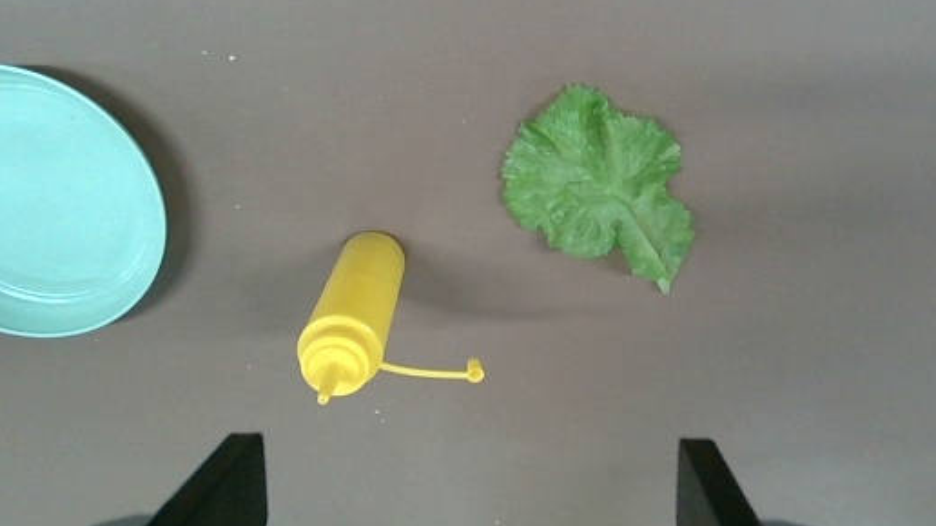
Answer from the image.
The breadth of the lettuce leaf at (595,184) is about 148 mm.
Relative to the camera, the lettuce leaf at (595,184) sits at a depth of 496 mm.
